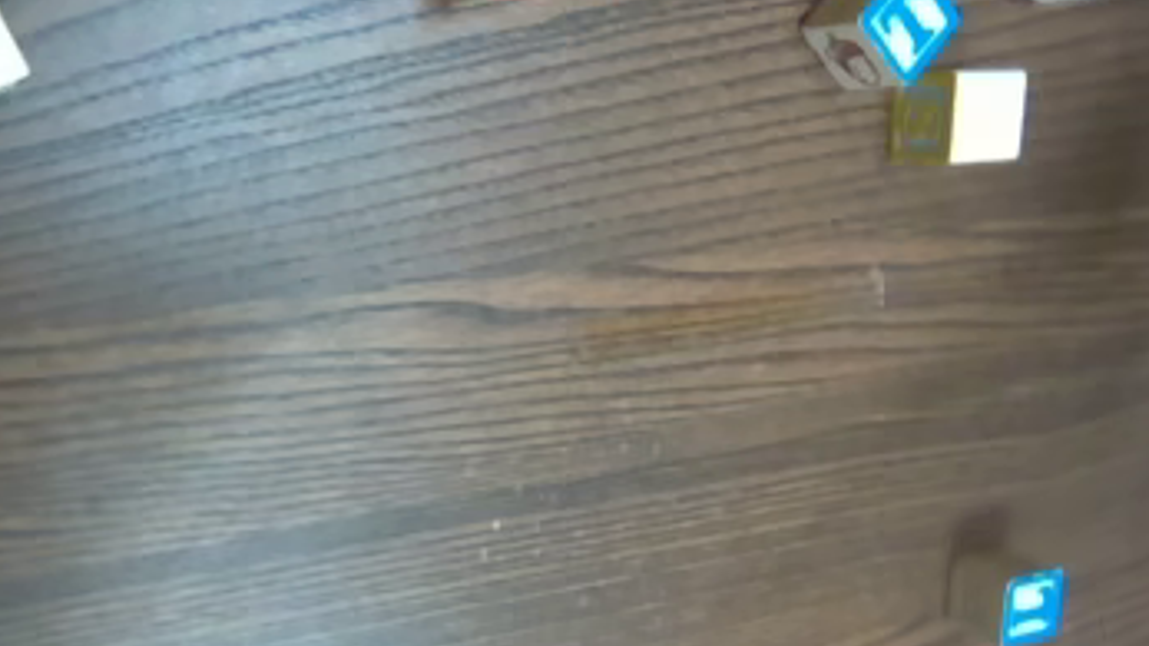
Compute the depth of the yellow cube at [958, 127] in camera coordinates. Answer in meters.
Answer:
0.359 meters
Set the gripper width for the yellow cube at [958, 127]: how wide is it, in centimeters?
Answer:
3.0 centimeters
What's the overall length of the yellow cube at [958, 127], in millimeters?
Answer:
44 millimeters
